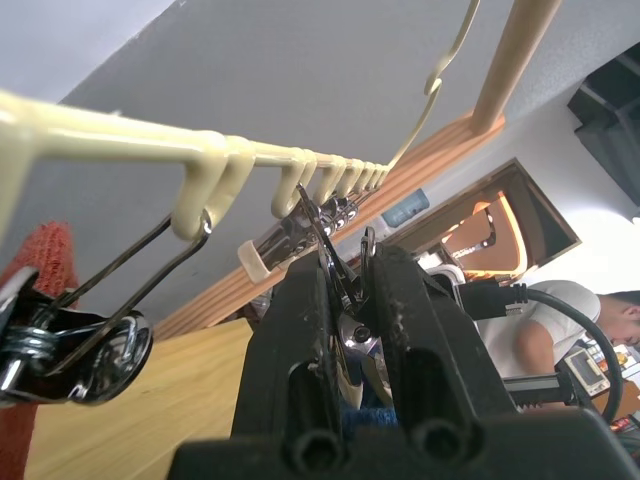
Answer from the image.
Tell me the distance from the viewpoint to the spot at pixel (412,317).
2.7 inches.
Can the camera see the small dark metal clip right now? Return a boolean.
True
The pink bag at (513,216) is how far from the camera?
This photo doesn't show any pink bag.
